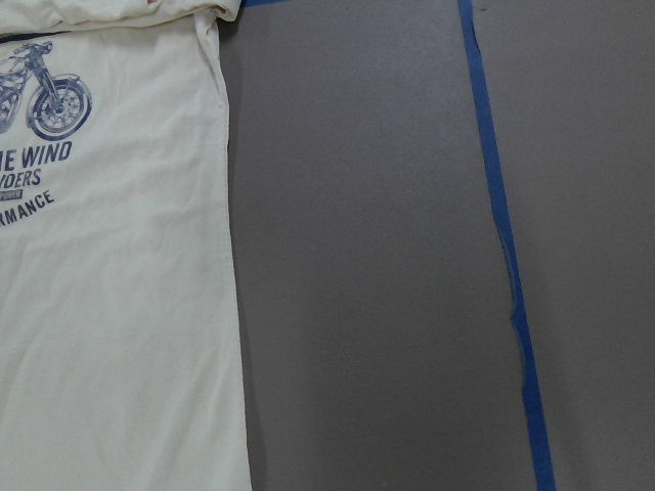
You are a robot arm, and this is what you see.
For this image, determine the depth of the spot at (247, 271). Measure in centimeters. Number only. 30.8
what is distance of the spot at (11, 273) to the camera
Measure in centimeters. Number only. 32.3
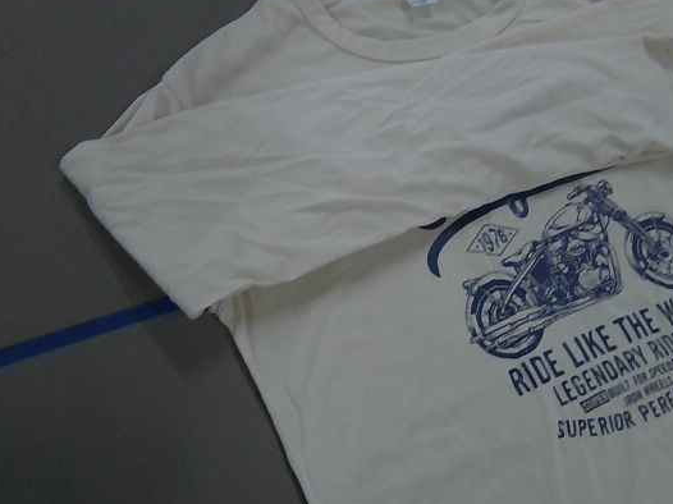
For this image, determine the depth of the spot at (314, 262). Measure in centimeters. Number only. 34.6
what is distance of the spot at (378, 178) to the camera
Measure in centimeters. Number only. 38.4
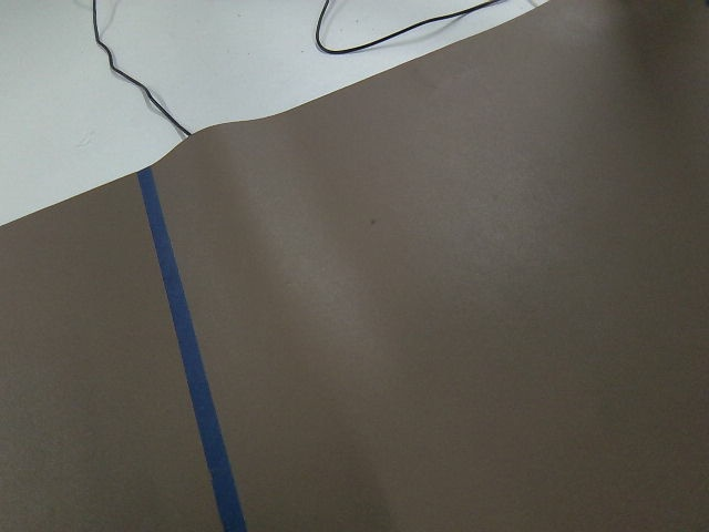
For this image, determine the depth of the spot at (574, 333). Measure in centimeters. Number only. 24.9
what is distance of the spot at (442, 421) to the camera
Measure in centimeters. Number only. 23.7
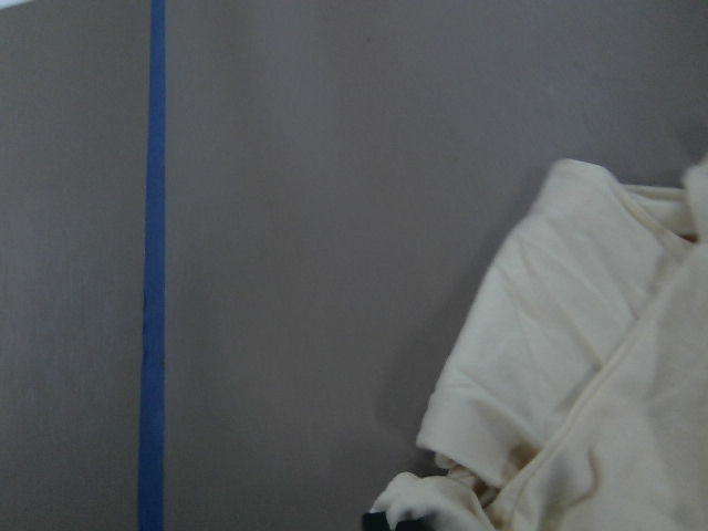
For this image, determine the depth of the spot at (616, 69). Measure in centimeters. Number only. 27.7
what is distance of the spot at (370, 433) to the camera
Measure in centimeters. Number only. 21.3
